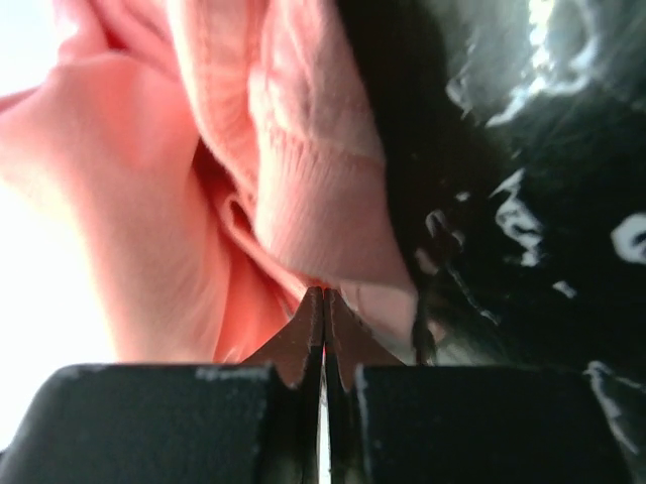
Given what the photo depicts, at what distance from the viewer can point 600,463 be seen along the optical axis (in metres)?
0.03

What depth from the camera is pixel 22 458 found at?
30 mm

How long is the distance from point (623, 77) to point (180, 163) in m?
0.10

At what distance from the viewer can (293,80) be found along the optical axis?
0.07 m

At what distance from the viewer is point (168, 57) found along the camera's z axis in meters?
0.10

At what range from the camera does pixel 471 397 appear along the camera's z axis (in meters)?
0.03

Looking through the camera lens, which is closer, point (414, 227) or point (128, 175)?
point (414, 227)

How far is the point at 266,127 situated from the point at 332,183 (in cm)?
1.7

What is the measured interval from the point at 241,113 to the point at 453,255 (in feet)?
0.18

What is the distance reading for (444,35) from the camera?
43 mm

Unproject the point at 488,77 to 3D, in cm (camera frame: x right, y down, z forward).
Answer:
(1.7, -1.8, 4.1)

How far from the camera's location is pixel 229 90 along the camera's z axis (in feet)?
0.27

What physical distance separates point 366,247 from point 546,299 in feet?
0.12

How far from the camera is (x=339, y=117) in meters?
0.07

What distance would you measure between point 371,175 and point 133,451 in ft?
0.18

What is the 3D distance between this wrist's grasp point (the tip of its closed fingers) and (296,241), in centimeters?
7.0

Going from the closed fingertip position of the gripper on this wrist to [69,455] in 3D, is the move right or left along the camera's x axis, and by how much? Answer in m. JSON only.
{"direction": "left", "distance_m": 0.018}

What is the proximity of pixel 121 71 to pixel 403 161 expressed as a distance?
7.3 centimetres

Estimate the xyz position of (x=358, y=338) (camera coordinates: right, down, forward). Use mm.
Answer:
(8, 22, 95)

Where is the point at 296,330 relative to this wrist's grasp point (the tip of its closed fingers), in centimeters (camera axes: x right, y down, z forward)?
(-0.6, 0.2, -4.8)

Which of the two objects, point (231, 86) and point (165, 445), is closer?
point (165, 445)

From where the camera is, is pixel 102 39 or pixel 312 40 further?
pixel 102 39

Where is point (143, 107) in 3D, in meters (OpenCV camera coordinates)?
(-0.045, -0.034, 0.096)

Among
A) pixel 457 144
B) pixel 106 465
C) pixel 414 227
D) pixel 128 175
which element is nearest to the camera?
pixel 106 465

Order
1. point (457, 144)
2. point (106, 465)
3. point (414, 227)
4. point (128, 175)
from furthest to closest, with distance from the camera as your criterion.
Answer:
point (128, 175)
point (414, 227)
point (457, 144)
point (106, 465)

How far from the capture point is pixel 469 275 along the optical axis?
0.220 ft
